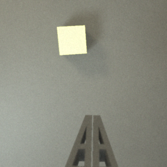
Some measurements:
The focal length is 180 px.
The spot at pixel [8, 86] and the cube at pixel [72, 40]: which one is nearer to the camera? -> cube at pixel [72, 40]
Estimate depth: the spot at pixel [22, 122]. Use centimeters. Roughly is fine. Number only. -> 20
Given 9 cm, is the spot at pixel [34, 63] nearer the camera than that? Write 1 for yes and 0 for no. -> 0
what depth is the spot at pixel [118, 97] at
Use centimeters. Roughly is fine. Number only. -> 20
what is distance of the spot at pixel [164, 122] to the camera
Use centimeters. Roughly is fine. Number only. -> 21
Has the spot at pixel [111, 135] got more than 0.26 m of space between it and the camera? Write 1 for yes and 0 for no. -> 0
